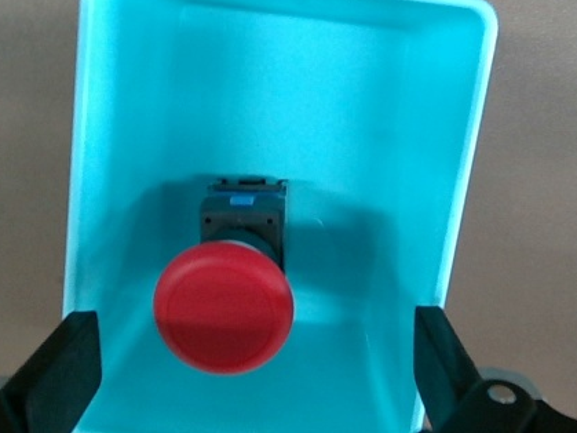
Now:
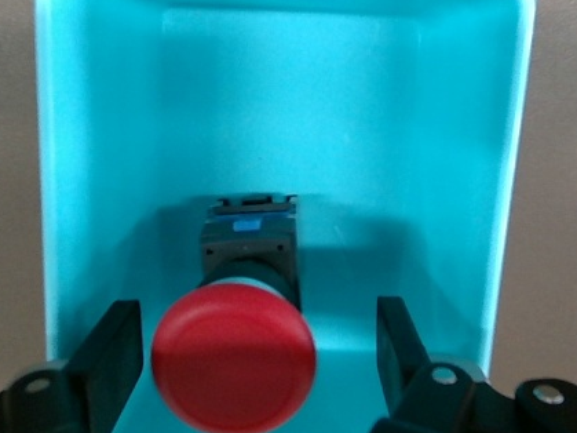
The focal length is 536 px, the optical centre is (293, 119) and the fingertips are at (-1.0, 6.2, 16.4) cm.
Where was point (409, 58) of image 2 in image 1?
[396, 67]
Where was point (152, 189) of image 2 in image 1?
[159, 164]
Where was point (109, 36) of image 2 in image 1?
[137, 28]
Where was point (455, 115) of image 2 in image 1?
[428, 122]
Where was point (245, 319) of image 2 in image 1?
[237, 274]
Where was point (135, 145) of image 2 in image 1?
[149, 124]
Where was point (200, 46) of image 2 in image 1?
[211, 40]
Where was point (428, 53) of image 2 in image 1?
[412, 63]
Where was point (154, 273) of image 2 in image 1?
[156, 239]
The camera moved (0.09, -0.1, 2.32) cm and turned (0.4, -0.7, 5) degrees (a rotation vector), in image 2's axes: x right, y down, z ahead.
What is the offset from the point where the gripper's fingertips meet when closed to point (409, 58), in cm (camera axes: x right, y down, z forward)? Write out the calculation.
Same point in image 1: (396, 67)
Lens distortion: small
Without the rotation = (396, 67) rotated by (-0.4, 0.7, -5) degrees = (398, 62)
Parallax in x = 398 − 409 = -11 px
Pixels from centre = 398 − 293 = 105 px
Depth = (focal length × move right − pixels from centre × move ahead) ÷ parallax = (536 × 0.09 − 105 × 2.32) ÷ (-11) = (48.24 − 243.6) ÷ (-11) = -195.36 ÷ (-11) = 17.8 cm
Right of the camera = (x − centre x) × depth ÷ focal length = (409 − 293) × 17.8 ÷ 536 = 3.9 cm
Down from the camera = (y − centre y) × depth ÷ focal length = (58 − 119) × 17.8 ÷ 536 = -2.0 cm
Offset = (right, down, depth) − fingertips = (3.9, -2.0, 17.8) − (-1.0, 6.2, 16.4) = (4.9, -8.2, 1.4) cm
Between the fingers? no
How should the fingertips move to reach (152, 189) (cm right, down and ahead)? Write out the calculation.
Same point in image 1: (159, 164)
Lens distortion: small
Without the rotation = (159, 164) rotated by (-0.4, 0.7, -5) degrees = (170, 179)
Parallax in x = 170 − 152 = 18 px
Pixels from centre = 170 − 293 = -123 px
Depth = (focal length × move right − pixels from centre × move ahead) ÷ parallax = (536 × 0.09 − (-123) × 2.32) ÷ 18 = (48.24 − (-285.36)) ÷ 18 = 333.6 ÷ 18 = 18.5 cm
Right of the camera = (x − centre x) × depth ÷ focal length = (152 − 293) × 18.5 ÷ 536 = -4.9 cm
Down from the camera = (y − centre y) × depth ÷ focal length = (189 − 119) × 18.5 ÷ 536 = 2.4 cm
Offset = (right, down, depth) − fingertips = (-4.9, 2.4, 18.5) − (-1.0, 6.2, 16.4) = (-3.9, -3.8, 2.1) cm
Between the fingers? no
